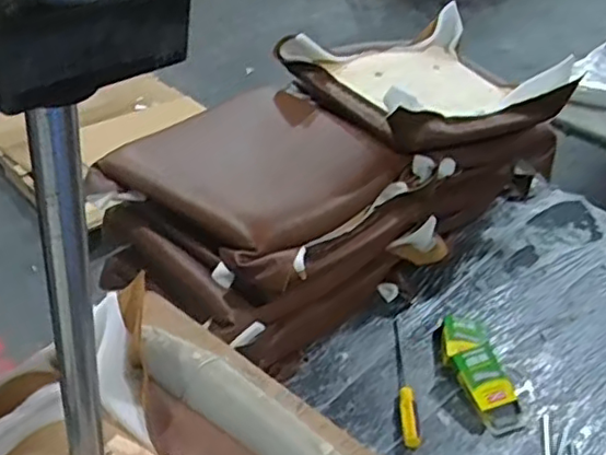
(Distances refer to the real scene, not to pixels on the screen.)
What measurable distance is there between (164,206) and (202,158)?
0.794 feet

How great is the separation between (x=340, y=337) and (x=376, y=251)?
0.605 ft

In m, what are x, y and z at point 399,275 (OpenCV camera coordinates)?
(0.202, 0.100, 1.425)

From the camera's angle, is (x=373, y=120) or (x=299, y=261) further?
(x=373, y=120)

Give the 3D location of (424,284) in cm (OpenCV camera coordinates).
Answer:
(25.8, 12.2, 144.9)

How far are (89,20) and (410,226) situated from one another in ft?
3.896

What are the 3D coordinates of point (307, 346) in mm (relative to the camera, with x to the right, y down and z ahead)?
(9, 226, 1285)

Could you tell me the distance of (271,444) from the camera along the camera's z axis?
696 mm

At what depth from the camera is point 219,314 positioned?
3.793 feet

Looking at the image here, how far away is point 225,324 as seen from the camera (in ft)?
3.698

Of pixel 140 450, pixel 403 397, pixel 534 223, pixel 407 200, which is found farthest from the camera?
pixel 534 223

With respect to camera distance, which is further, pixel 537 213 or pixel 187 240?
pixel 537 213

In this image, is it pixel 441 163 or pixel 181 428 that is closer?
pixel 181 428

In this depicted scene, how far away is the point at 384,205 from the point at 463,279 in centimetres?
31.6

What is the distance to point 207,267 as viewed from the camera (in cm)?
116.4

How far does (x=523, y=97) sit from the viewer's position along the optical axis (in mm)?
1481

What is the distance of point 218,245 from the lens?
1130 mm

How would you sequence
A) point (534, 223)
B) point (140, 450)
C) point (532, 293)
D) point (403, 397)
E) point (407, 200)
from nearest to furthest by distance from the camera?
point (140, 450) < point (403, 397) < point (407, 200) < point (532, 293) < point (534, 223)

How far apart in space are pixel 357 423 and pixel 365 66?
2.581ft

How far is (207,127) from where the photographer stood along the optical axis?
141.9 cm

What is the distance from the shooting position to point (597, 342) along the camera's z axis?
140.4cm

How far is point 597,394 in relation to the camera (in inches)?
50.16

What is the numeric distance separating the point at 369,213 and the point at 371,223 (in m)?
0.023
